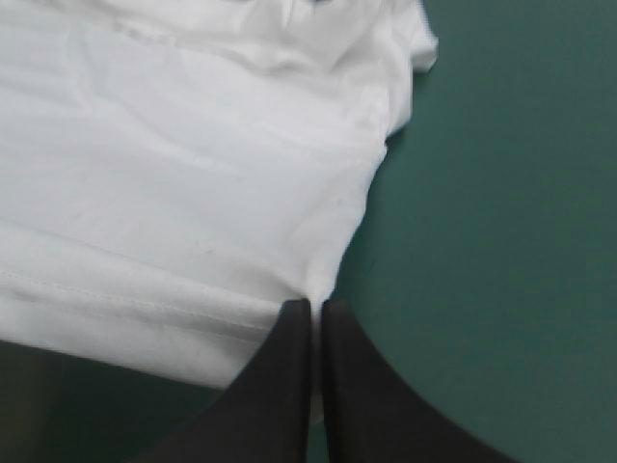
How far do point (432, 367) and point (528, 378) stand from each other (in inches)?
3.15

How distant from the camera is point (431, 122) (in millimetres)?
507

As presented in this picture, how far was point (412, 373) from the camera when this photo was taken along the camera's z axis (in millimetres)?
417

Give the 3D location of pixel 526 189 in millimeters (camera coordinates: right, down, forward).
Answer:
(214, -19, 468)

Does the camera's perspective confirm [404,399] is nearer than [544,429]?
Yes

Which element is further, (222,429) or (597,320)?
(597,320)

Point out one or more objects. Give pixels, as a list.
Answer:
- T-shirt (174,193)

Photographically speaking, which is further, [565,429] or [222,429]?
[565,429]

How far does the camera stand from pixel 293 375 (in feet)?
0.28

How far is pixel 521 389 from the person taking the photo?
40.6cm

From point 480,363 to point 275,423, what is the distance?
397 millimetres

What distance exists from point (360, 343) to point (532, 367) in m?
0.38

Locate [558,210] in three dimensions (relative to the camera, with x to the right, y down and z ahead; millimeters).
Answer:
(237, 2, 453)

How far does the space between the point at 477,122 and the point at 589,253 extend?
16.6 cm

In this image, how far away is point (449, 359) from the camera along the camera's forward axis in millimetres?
421

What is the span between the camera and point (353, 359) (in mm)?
89

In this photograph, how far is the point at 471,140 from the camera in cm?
49.7

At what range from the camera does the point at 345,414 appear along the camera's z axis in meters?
0.07
